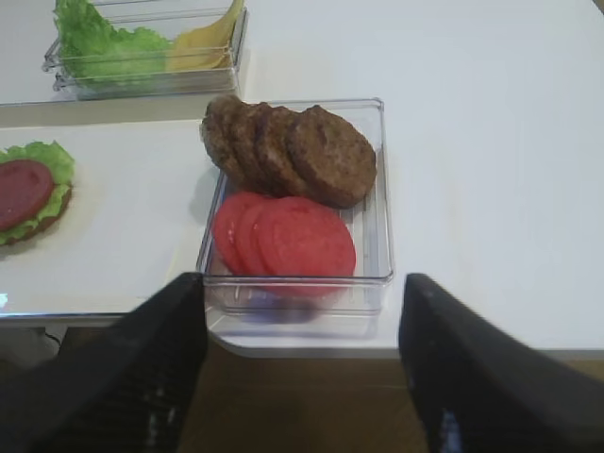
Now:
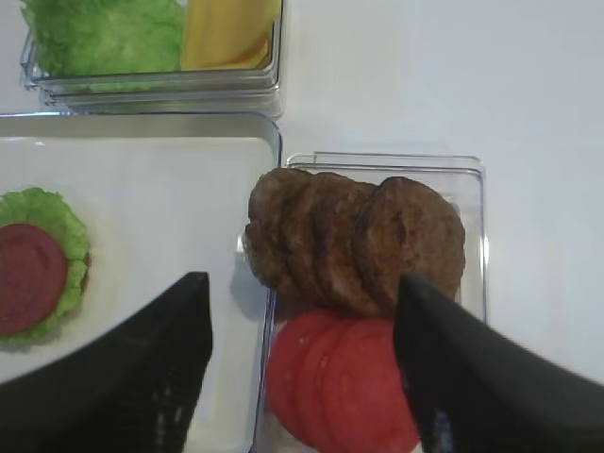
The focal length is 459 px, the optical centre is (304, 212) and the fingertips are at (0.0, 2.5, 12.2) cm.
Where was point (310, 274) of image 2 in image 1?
[250, 152]
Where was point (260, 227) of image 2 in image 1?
[213, 117]
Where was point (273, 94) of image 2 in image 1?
[231, 78]
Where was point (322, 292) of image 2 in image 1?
[259, 166]
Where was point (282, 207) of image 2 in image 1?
[232, 116]
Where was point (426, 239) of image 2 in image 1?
[343, 149]
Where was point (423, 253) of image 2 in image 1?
[341, 156]
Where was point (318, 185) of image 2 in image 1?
[260, 106]
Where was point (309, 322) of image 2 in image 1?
[249, 195]
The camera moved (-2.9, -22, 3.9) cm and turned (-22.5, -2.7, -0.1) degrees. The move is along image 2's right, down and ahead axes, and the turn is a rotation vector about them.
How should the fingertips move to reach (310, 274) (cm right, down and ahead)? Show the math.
Same point in image 1: (250, 152)
Lens distortion: small
Without the rotation = (250, 152) rotated by (22.5, 2.7, 0.1) degrees = (266, -52)
Parallax in y = -52 - 274 = -326 px
Pixels from centre = -52 - 212 = -264 px
Depth = (focal length * move down - pixels from centre * move ahead) / parallax = (459 * (-22) - (-264) * 3.9) / (-326) = (-10098 - (-1029.6)) / (-326) = -9068.4 / (-326) = 27.8 cm
Right of the camera = (x - centre x) * depth / focal length = (310 - 304) * 27.8 / 459 = 0.4 cm
Down from the camera = (y - centre y) * depth / focal length = (274 - 212) * 27.8 / 459 = 3.8 cm
Offset = (right, down, depth) - fingertips = (0.4, 3.8, 27.8) - (0.0, 2.5, 12.2) = (0.4, 1.3, 15.6) cm
Would closing now pinch that exact spot? no
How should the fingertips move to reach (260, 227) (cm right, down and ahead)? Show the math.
Same point in image 1: (213, 117)
Lens distortion: small
Without the rotation = (213, 117) rotated by (22.5, 2.7, 0.1) degrees = (221, -98)
Parallax in y = -98 - 227 = -325 px
Pixels from centre = -98 - 212 = -310 px
Depth = (focal length * move down - pixels from centre * move ahead) / parallax = (459 * (-22) - (-310) * 3.9) / (-325) = (-10098 - (-1209)) / (-325) = -8889 / (-325) = 27.4 cm
Right of the camera = (x - centre x) * depth / focal length = (260 - 304) * 27.4 / 459 = -2.6 cm
Down from the camera = (y - centre y) * depth / focal length = (227 - 212) * 27.4 / 459 = 0.9 cm
Offset = (right, down, depth) - fingertips = (-2.6, 0.9, 27.4) - (0.0, 2.5, 12.2) = (-2.6, -1.6, 15.2) cm
Would closing now pinch that exact spot? no
